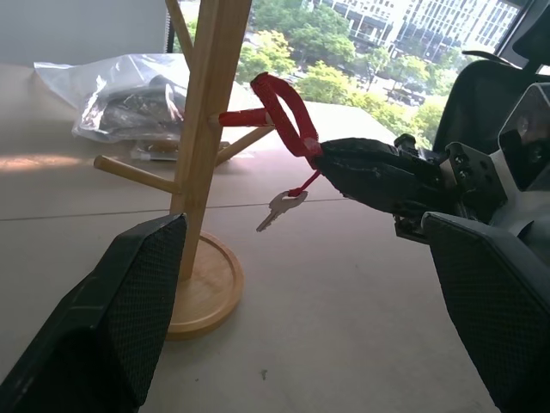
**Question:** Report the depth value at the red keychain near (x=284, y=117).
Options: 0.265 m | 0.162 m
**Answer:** 0.162 m

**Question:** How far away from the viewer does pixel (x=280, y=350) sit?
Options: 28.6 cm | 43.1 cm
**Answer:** 28.6 cm

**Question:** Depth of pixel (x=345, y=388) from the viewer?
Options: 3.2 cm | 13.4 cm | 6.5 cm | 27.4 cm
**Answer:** 27.4 cm

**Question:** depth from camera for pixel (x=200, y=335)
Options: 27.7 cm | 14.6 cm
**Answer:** 27.7 cm

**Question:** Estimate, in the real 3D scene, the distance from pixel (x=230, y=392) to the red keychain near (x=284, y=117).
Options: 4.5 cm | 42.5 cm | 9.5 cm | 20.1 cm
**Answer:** 20.1 cm

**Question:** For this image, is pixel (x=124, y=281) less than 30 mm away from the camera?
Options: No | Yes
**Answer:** No

